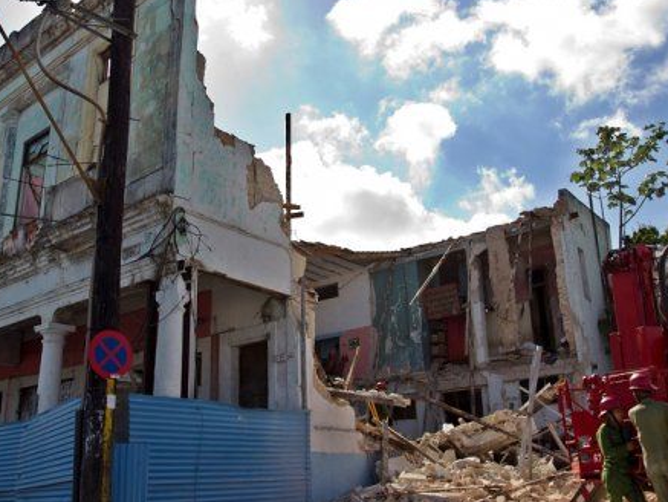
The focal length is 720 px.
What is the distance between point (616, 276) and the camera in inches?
334

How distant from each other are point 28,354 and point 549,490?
11771mm

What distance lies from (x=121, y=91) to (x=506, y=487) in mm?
7100

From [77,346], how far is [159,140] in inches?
228

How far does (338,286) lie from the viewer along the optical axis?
23246mm

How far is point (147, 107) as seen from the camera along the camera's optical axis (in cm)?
1147

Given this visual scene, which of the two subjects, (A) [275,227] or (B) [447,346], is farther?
(B) [447,346]

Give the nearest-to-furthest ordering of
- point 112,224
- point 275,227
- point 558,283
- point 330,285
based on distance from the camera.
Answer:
point 112,224
point 275,227
point 558,283
point 330,285

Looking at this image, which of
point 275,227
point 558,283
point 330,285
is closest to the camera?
point 275,227

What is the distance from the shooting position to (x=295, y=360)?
11.3m

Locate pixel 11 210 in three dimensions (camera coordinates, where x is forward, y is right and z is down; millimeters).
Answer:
(14197, -6448, -808)

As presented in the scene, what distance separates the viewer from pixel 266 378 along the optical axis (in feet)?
41.3

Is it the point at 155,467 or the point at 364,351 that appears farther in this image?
the point at 364,351

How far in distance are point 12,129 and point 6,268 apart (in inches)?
144

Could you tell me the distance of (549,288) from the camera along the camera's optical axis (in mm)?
20130

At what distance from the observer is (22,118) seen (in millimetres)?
15079

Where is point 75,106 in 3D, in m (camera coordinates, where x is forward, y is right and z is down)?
(13.20, -4.78, -2.67)

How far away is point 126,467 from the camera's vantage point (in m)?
8.12

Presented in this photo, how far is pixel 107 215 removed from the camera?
808 centimetres

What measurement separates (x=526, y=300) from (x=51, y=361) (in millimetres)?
12755

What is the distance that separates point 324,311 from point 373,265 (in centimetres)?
229

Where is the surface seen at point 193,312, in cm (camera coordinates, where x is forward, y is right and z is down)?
(1026, -203, 89)

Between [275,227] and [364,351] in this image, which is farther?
[364,351]
